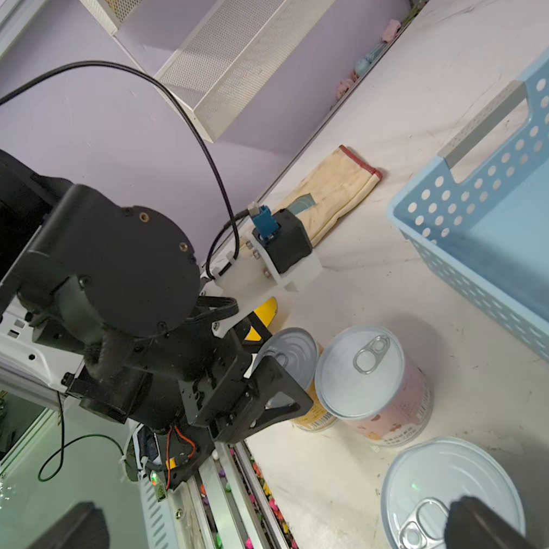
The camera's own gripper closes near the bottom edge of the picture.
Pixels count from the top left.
[request] Need to know: does aligning with the pink can require a leftward move of the jaws? Yes or no?
[reply] No.
[request] Does the TCP fall short of the pink can after 30 cm along its heading? Yes or no?
[reply] No.
